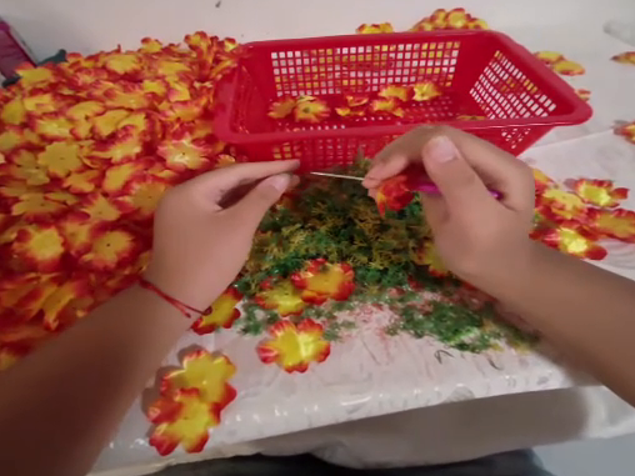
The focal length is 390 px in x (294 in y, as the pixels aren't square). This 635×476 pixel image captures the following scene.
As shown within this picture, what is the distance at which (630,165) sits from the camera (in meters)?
0.430

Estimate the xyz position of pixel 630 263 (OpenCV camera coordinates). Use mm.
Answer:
(273, 27, 355)

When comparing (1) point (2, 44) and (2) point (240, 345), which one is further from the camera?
(1) point (2, 44)

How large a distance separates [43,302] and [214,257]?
14.9cm

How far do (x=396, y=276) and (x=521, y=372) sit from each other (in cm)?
12.0

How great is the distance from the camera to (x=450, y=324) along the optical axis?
1.041 ft

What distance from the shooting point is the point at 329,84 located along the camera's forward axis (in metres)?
0.535

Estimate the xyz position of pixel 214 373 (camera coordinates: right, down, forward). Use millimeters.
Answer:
(-74, 126, 300)

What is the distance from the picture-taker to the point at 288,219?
0.358 metres

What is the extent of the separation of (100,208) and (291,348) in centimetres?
21.7

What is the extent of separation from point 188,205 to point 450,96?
42.3 cm

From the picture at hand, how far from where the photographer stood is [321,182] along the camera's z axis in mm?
362

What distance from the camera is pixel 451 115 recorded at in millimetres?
486

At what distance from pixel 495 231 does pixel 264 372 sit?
0.205 meters

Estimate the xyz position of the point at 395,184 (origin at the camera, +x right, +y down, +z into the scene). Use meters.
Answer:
(0.045, -0.042, 0.223)

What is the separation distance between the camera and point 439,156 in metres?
0.196

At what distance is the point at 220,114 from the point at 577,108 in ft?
1.076

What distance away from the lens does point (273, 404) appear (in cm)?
29.1

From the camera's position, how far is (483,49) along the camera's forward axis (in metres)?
0.460
